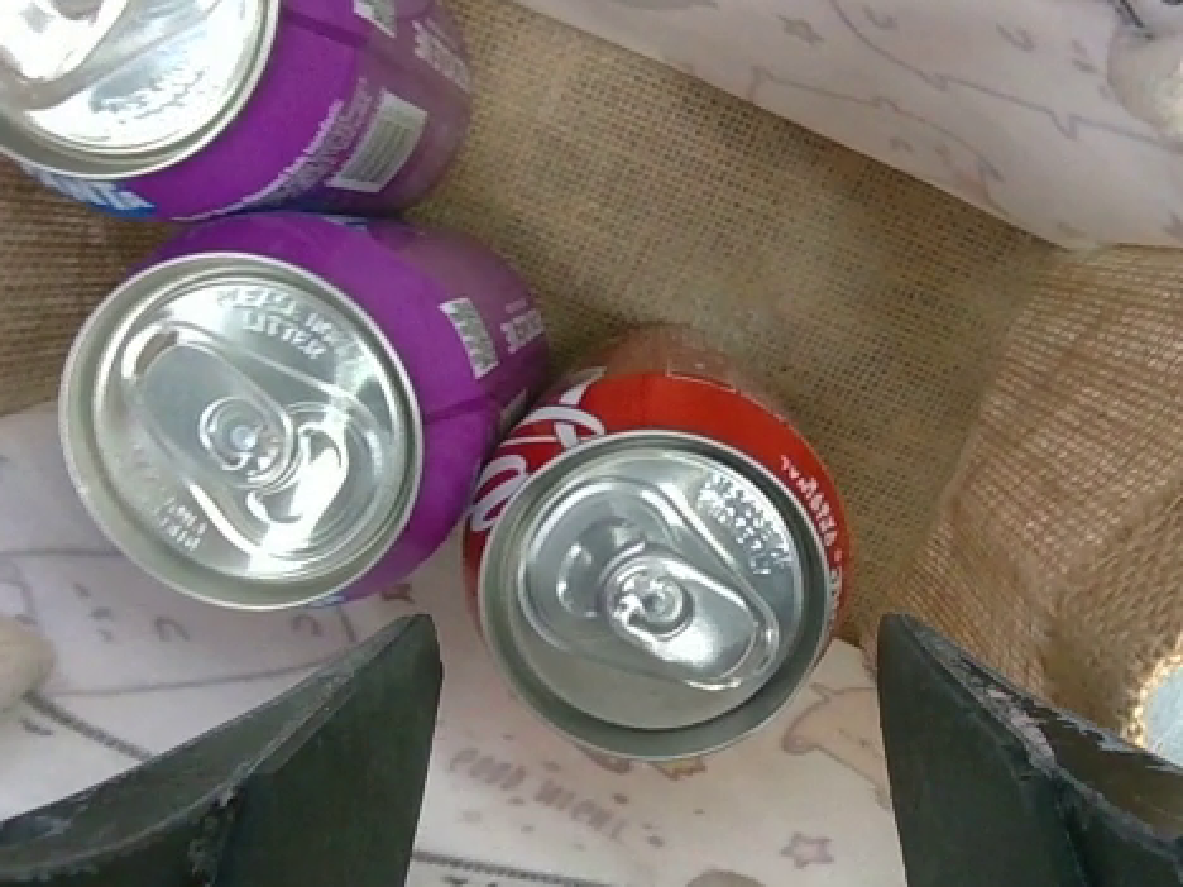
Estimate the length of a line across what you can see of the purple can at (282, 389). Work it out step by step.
Real span: about 5.8 cm
Edges: (120, 286), (463, 505)
Span in pixels = sqrt((463 - 120)^2 + (505 - 286)^2) = 407 px
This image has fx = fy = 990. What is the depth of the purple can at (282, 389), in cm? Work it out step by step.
Depth = focal length * real span / span in pixels = 990 * 5.8 / 407 = 14.1 cm
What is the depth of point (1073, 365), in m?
0.18
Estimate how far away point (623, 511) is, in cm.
14.8
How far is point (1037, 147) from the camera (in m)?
0.17
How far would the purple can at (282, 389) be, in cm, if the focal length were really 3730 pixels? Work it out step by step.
Depth = focal length * real span / span in pixels = 3730 * 5.8 / 407 = 53.2 cm
